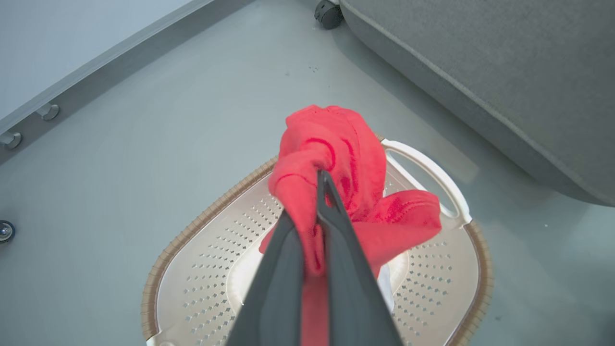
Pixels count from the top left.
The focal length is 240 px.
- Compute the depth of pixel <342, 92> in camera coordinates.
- approximately 46.8 centimetres
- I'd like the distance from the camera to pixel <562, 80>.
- approximately 22.9 centimetres
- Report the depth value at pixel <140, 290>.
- approximately 35.3 centimetres
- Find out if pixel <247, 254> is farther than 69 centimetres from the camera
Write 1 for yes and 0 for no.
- 0
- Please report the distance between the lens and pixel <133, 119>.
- approximately 46.0 centimetres
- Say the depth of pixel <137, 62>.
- approximately 48.8 centimetres
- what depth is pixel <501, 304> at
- approximately 33.5 centimetres
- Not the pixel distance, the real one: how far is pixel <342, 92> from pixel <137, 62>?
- approximately 43.8 centimetres
